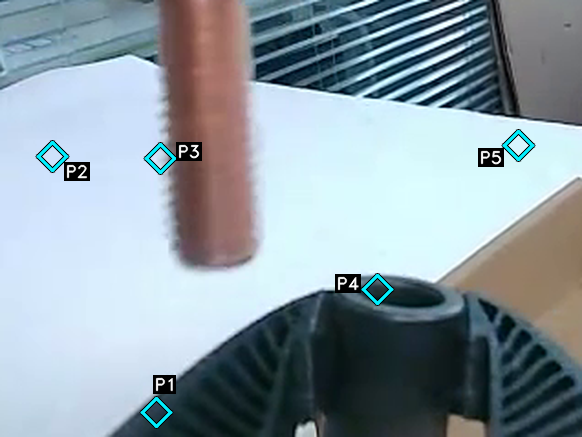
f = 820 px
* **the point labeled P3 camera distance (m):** 0.500
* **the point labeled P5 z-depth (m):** 0.442
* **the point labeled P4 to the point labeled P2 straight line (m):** 0.420
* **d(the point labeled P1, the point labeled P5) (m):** 0.370
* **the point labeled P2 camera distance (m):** 0.522
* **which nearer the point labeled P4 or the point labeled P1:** point labeled P1
